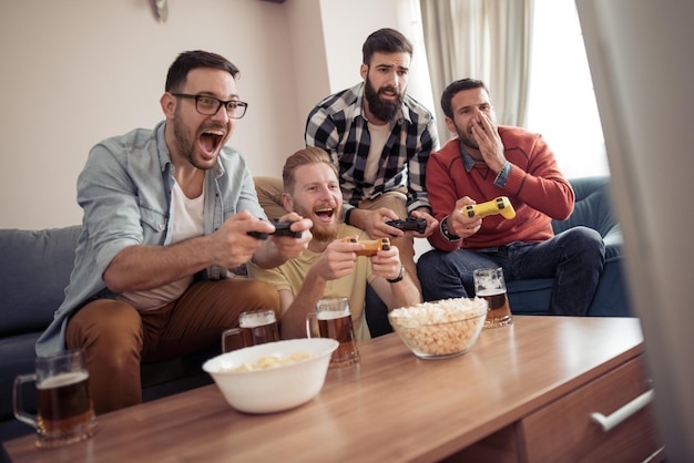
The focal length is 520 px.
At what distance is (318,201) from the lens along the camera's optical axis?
1776 mm

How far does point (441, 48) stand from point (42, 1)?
2.44m

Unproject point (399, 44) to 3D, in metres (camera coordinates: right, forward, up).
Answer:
(0.23, 2.25, 0.81)

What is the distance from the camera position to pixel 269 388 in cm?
80

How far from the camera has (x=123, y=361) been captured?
4.22 ft

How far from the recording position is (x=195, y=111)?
1597 millimetres

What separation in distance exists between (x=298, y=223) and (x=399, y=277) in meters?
0.37

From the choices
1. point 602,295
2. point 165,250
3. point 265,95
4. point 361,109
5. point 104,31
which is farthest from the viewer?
point 265,95

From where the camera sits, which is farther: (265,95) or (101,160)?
(265,95)

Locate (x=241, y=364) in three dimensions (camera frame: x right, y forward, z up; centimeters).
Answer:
(-19, 94, -24)

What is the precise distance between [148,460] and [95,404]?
0.65 m

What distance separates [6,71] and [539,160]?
275cm

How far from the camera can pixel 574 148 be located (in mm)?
3049

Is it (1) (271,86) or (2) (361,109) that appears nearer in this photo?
(2) (361,109)

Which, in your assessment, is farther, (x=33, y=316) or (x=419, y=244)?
(x=419, y=244)

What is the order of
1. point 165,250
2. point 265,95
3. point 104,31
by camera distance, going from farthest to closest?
point 265,95 > point 104,31 > point 165,250

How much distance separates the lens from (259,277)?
5.62ft

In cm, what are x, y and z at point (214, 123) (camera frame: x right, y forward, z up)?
(-41, 161, 33)

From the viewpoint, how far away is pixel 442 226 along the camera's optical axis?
2055mm

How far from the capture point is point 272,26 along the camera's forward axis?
12.3 feet

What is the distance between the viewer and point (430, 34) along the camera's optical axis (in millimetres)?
3596

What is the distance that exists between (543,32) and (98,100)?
268cm

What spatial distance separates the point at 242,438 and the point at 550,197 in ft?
5.47
